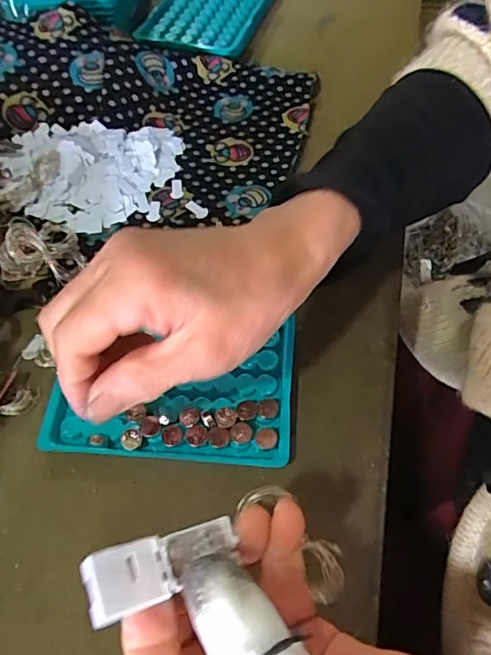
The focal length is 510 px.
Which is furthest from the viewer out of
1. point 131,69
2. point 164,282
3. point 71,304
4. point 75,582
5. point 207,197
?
point 131,69

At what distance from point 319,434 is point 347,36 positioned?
1.272 ft

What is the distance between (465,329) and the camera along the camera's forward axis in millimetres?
365

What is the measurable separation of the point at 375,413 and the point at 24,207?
276 millimetres

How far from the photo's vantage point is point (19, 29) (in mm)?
400

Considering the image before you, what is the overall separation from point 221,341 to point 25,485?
0.474 feet

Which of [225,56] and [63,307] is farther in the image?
[225,56]

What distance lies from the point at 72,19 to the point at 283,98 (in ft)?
0.56

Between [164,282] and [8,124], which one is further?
[8,124]

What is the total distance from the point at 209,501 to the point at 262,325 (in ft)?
0.34

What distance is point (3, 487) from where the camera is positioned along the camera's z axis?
0.884ft

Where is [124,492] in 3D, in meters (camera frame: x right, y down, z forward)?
(-0.062, 0.084, 0.261)

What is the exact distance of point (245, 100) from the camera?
42.0 cm

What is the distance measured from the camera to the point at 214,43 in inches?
17.85

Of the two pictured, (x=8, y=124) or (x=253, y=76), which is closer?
(x=8, y=124)

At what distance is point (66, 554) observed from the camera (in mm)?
249

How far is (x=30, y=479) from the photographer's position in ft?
0.89

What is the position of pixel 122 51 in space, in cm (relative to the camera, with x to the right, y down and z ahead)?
(-9.5, -21.3, 40.3)

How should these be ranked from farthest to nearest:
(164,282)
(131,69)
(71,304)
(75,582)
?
(131,69), (75,582), (71,304), (164,282)

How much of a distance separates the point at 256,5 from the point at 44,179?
0.26 meters

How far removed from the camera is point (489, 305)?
0.820 feet

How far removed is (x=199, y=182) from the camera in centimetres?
37.3

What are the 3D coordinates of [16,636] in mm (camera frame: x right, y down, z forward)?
(-103, 139, 229)
